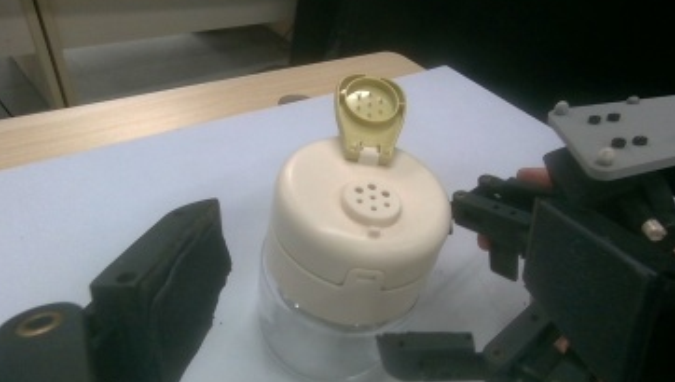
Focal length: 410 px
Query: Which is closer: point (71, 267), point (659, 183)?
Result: point (659, 183)
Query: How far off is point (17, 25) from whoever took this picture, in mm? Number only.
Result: 1129
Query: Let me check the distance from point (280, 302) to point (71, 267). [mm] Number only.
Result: 148
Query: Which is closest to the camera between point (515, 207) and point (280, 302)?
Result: point (280, 302)
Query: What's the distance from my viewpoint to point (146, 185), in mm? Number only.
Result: 305
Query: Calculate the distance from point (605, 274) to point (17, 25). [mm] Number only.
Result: 1498
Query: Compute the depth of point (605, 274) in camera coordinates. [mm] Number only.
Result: 71
